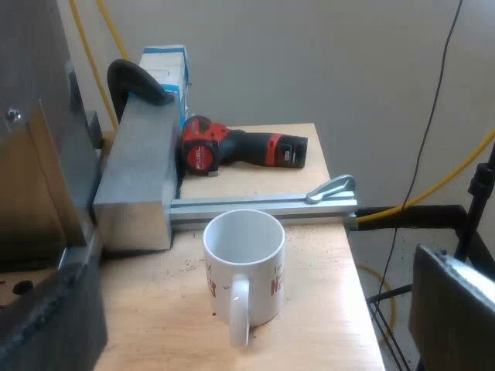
Question: Determine the physical width of the mug. I need it in cm. Reply in plain English.
Answer: Approximately 7.7 cm.

Question: Give me the range from the camera to the mug. I need it in cm. Reply in plain English.
Answer: The depth is 43.1 cm.

Question: What's the biggest dimension of the mug? I need it in cm. Reply in plain English.
Answer: It's 13.8 cm long.

